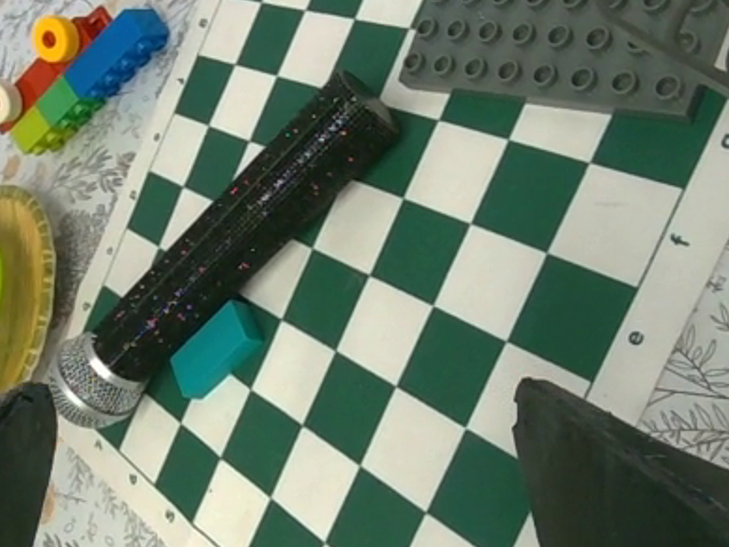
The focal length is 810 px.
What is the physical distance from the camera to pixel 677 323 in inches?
11.12

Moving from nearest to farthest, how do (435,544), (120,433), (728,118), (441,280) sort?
(728,118) < (435,544) < (441,280) < (120,433)

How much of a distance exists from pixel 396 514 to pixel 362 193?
143mm

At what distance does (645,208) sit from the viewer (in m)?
0.298

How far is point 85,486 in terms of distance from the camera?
449 millimetres

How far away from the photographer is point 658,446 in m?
0.111

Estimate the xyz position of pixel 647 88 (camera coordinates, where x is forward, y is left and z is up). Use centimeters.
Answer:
(29.9, -9.9, 6.5)

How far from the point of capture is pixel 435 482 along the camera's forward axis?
1.051ft

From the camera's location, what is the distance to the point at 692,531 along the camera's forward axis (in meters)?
0.087

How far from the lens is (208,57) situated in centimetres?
46.9

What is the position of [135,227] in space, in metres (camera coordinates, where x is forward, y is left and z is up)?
(0.475, 0.137, 0.027)

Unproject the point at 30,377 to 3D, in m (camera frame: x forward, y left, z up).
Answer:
(0.500, 0.215, -0.067)

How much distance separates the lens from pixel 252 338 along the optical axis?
0.384 metres

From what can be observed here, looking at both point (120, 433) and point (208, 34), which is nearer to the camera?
point (120, 433)

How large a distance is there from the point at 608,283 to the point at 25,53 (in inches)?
19.84

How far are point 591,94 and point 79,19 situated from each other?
0.322 meters

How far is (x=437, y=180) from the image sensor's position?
35.3cm

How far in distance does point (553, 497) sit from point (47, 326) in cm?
41.5

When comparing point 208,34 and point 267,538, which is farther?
point 208,34

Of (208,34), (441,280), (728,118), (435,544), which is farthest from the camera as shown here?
(208,34)

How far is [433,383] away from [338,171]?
0.336 ft

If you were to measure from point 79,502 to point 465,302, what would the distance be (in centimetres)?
26.4

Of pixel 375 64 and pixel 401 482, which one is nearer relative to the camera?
pixel 401 482
